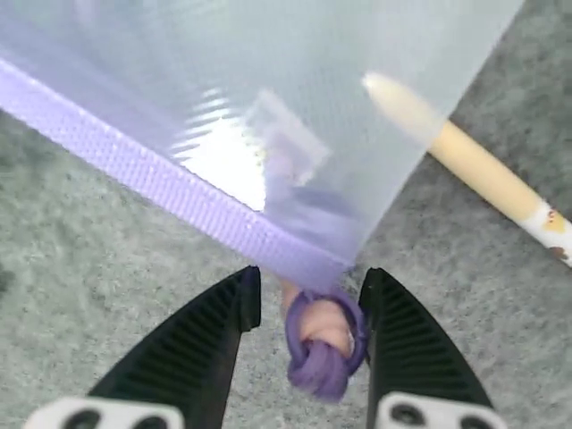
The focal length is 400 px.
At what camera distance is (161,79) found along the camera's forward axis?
121mm

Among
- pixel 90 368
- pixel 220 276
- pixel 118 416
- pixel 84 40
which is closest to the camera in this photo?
pixel 118 416

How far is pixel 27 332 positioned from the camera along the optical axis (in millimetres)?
170

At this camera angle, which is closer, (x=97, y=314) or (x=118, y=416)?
(x=118, y=416)

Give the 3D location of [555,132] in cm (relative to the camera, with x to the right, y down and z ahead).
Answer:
(8.0, -2.5, 12.5)

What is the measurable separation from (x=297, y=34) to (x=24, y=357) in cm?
17.7

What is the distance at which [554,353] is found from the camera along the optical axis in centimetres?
16.6

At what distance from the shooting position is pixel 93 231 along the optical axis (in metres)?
0.146

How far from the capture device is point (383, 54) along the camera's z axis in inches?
4.55

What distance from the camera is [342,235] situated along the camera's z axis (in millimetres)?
143

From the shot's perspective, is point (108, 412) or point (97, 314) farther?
point (97, 314)

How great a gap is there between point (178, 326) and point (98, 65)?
3.14 inches

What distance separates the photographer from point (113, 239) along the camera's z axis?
0.148 metres

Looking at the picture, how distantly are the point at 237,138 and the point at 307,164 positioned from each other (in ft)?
0.078

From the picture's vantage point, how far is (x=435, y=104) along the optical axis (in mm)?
121

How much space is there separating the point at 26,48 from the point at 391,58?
0.106m

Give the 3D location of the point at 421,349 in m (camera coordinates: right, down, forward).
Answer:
(0.029, 0.031, 0.092)
